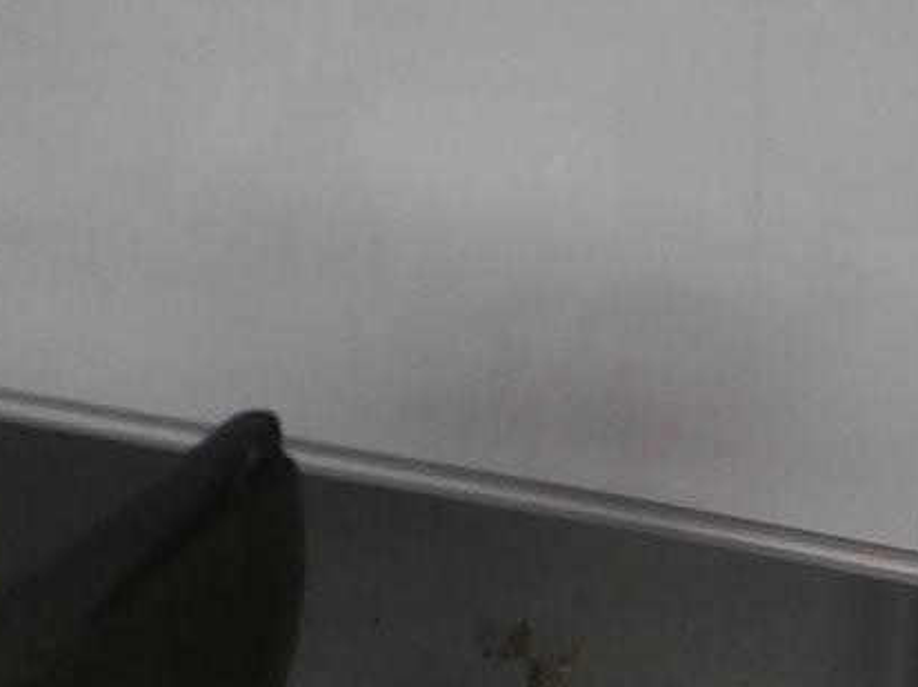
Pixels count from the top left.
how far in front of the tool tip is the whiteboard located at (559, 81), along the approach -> 0.210m forward.
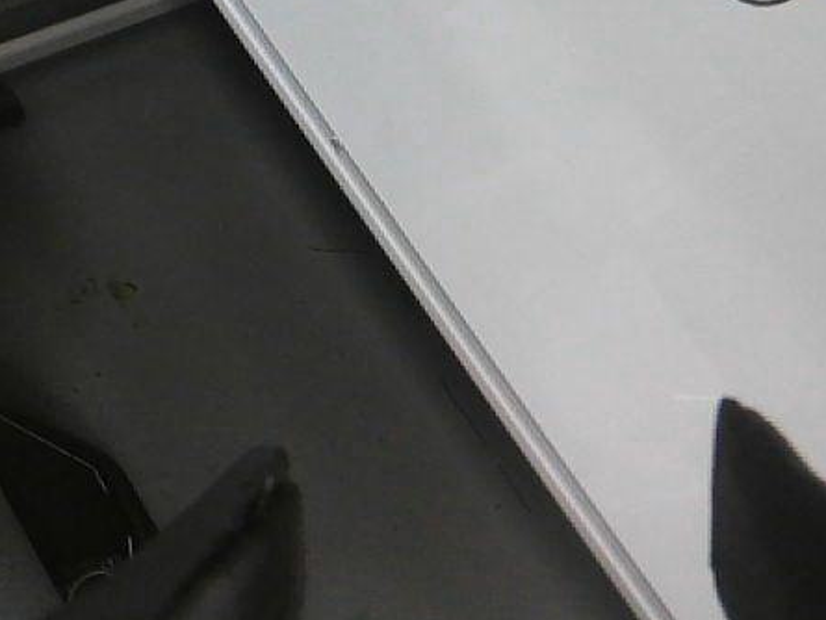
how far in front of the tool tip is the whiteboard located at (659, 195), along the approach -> 0.296m forward.
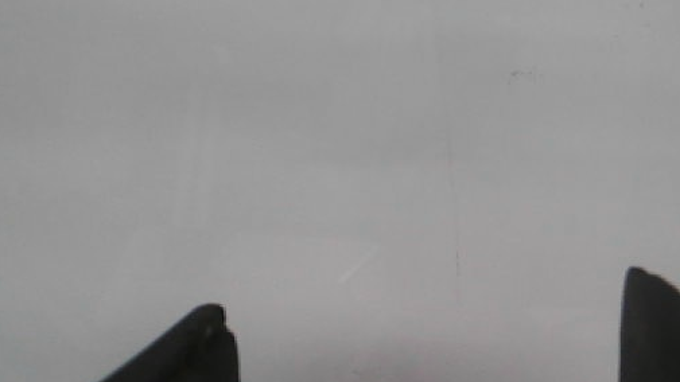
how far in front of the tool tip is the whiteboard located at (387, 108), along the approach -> 0.181m forward.
